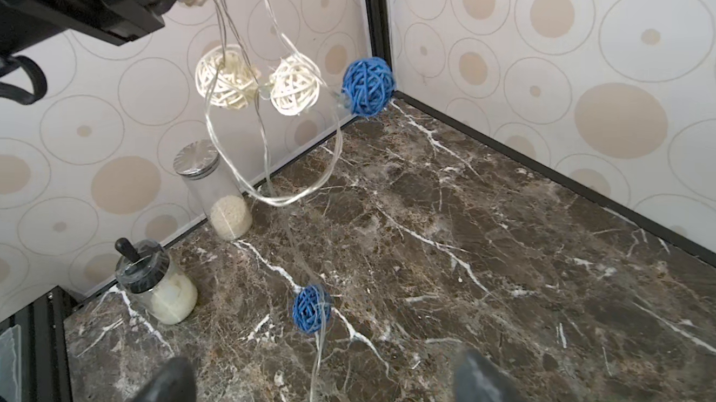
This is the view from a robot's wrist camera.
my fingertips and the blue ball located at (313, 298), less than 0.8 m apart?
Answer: Yep.
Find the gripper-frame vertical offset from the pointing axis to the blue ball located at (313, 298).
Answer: Down by 0.281 m.
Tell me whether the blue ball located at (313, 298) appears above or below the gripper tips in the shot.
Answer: Above.
